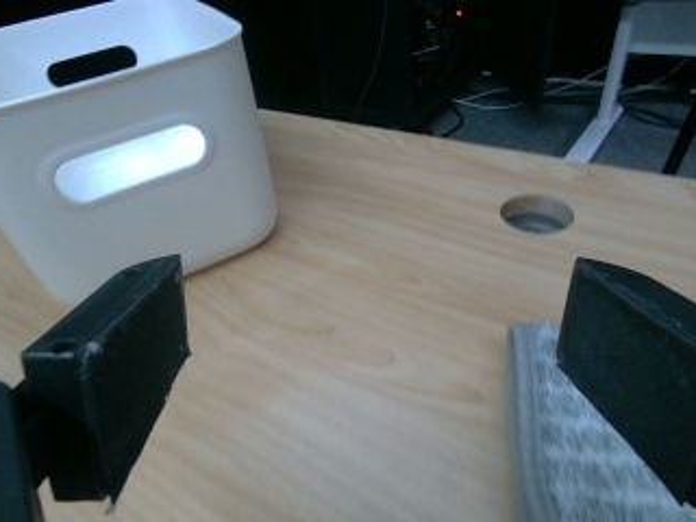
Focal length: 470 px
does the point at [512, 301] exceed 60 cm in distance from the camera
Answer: No.
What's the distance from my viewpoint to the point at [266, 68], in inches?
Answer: 62.3 in from the camera.
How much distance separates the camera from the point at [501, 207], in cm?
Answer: The depth is 36.1 cm.
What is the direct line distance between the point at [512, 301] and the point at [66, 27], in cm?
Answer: That's roughly 44.4 cm.
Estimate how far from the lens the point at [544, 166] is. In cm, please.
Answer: Its depth is about 39.8 cm.
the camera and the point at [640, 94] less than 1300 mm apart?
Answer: No.
